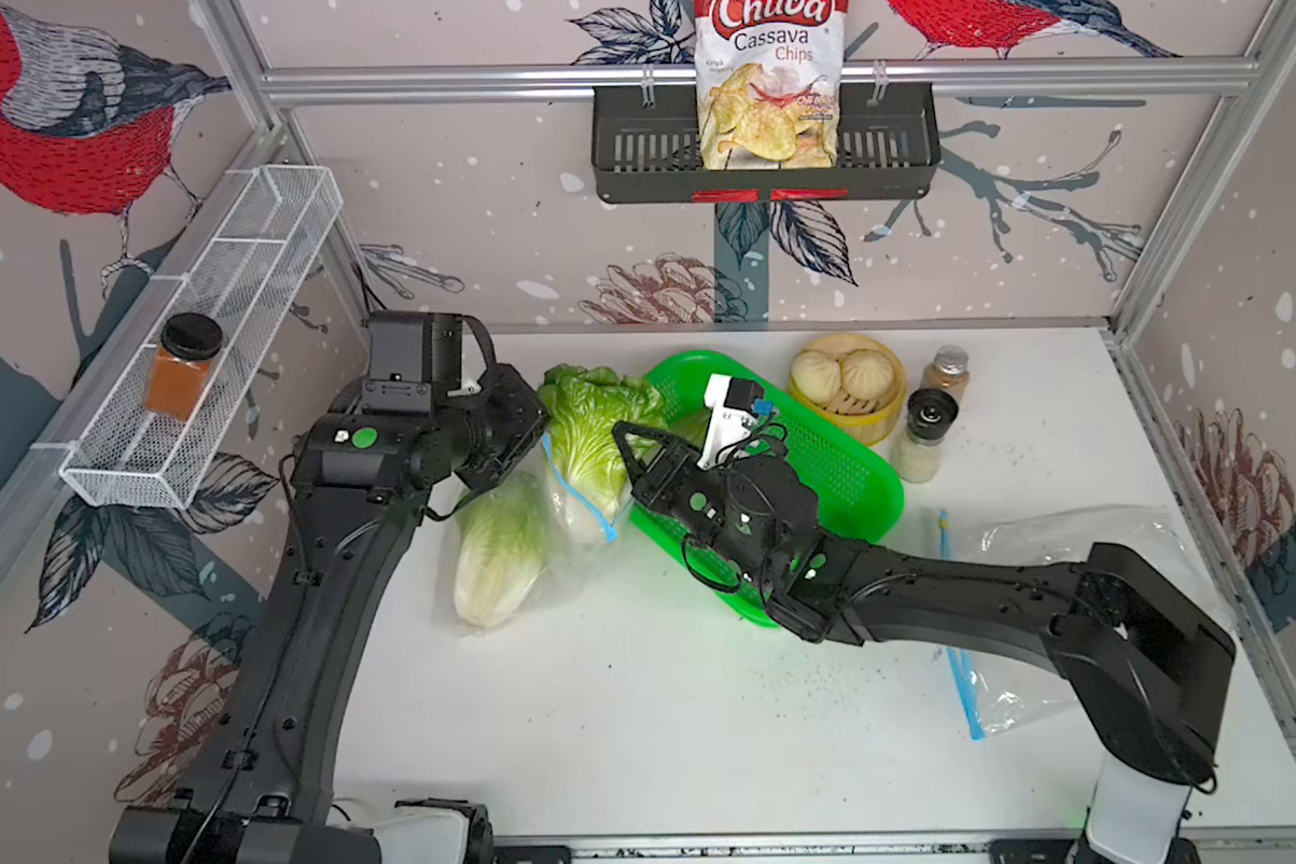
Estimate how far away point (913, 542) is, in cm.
100.1
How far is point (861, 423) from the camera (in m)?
1.071
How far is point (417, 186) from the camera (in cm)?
109.8
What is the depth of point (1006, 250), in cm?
120.9
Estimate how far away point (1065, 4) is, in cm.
92.3
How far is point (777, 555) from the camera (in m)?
0.622
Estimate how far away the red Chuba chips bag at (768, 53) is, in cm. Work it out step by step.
Edge pixels: (694, 53), (842, 53)
Actual span ≈ 16.7 cm
Apparent span = 842 - 694 = 148 px
Focal length ≈ 780 px
Distance = focal length * actual span / apparent span = 780 * 16.7 / 148 = 88.0 cm
